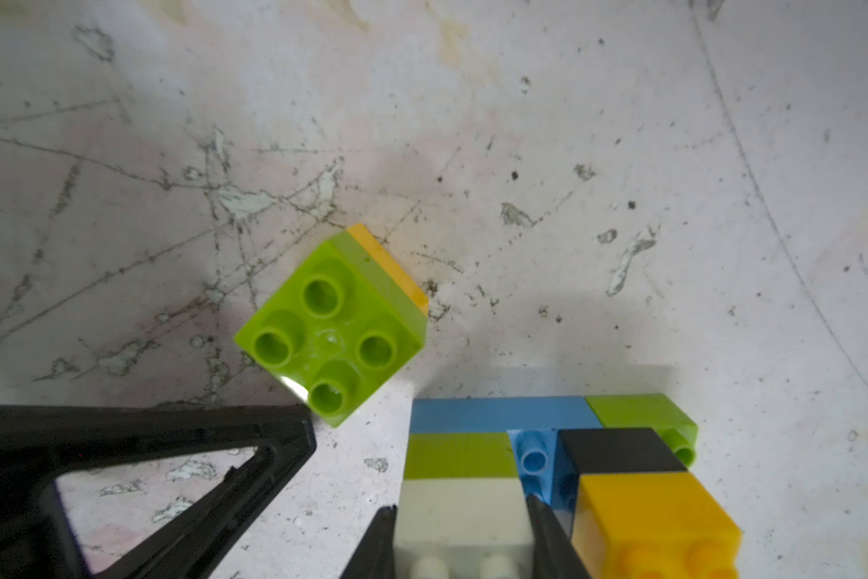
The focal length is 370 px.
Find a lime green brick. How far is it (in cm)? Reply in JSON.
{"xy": [442, 454], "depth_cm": 10.5}
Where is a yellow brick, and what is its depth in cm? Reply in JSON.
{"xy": [655, 538], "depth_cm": 8.3}
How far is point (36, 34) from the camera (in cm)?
9.5
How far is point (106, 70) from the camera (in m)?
0.099
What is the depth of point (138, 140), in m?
0.104
